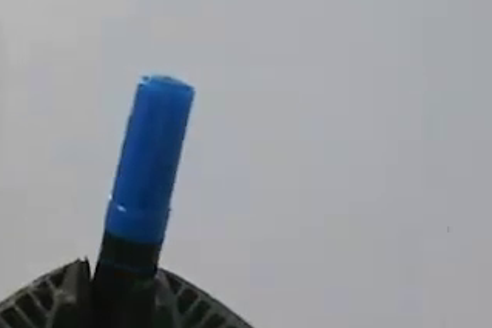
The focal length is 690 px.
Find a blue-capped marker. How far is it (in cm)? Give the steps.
Position in the image: (139, 208)
Edge pixels: (92, 287), (152, 300)
Apparent size = √((152 − 92)² + (300 − 287)²) = 61 px
Physical size ≈ 1.1 cm
Depth = focal length × physical size / apparent size = 690 × 1.1 / 61 = 12.4 cm
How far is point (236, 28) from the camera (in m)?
0.463
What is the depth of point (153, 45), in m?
0.502
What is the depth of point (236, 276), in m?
0.491
